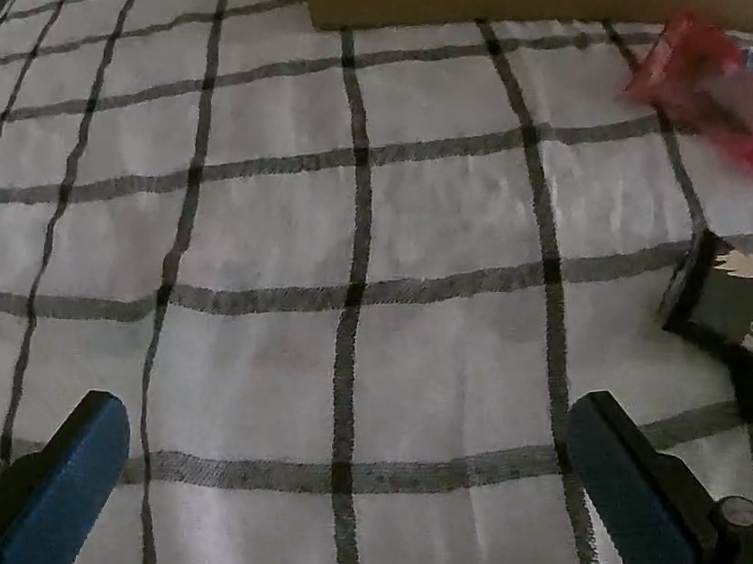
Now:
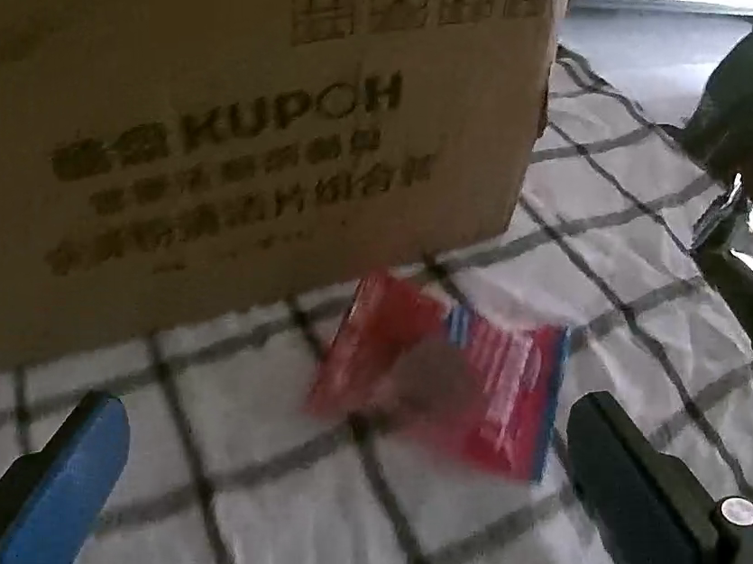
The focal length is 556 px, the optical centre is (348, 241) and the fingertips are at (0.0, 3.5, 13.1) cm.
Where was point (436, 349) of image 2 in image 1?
[733, 73]
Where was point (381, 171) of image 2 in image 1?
out of view
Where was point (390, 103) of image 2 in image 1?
out of view
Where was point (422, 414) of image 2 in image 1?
[718, 122]
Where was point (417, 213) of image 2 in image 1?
out of view
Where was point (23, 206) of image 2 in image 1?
out of view
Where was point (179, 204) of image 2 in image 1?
out of view
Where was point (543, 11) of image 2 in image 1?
out of view
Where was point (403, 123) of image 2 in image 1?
out of view
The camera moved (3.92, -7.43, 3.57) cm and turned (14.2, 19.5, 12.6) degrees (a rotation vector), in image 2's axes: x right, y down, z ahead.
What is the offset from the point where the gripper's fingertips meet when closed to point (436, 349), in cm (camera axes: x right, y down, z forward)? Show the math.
Same point in image 1: (733, 73)
Lens distortion: too large to triangulate
Depth ≈ 17.6 cm
Right of the camera = (x − centre x) × depth ÷ focal length = (436 − 348) × 17.6 ÷ 556 = 2.8 cm
Down from the camera = (y − centre y) × depth ÷ focal length = (349 − 241) × 17.6 ÷ 556 = 3.4 cm
Offset = (right, down, depth) − fingertips = (2.8, 3.4, 17.6) − (0.0, 3.5, 13.1) = (2.8, -0.1, 4.5) cm
Between the fingers? no
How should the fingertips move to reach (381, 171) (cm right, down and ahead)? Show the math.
Same point in image 1: out of view, so can't triangulate
Depth ≈ 18.3 cm
Right of the camera = (x − centre x) × depth ÷ focal length = (381 − 348) × 18.3 ÷ 556 = 1.1 cm
Down from the camera = (y − centre y) × depth ÷ focal length = (171 − 241) × 18.3 ÷ 556 = -2.3 cm
Offset = (right, down, depth) − fingertips = (1.1, -2.3, 18.3) − (0.0, 3.5, 13.1) = (1.1, -5.8, 5.2) cm
Between the fingers? no
